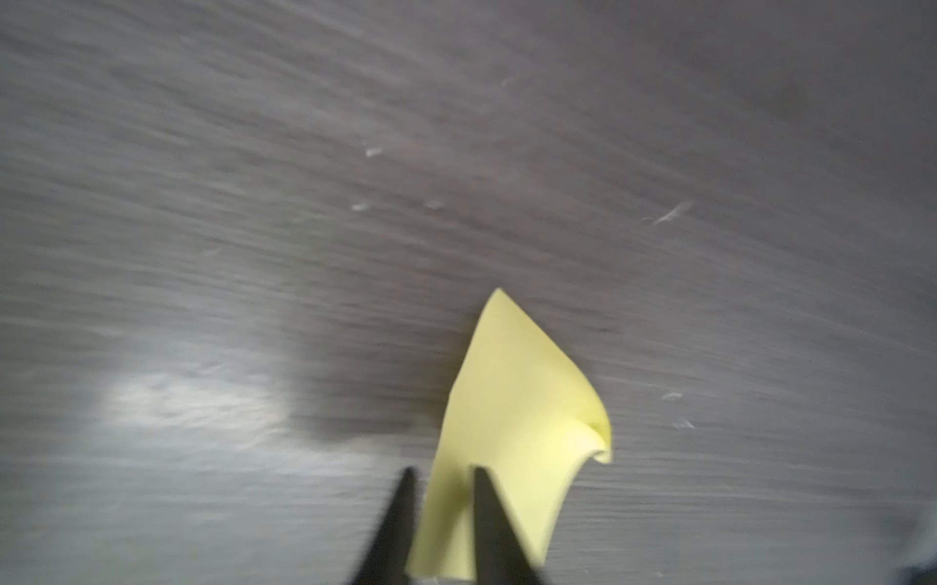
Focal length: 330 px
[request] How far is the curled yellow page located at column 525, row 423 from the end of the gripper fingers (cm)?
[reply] 3.1 cm
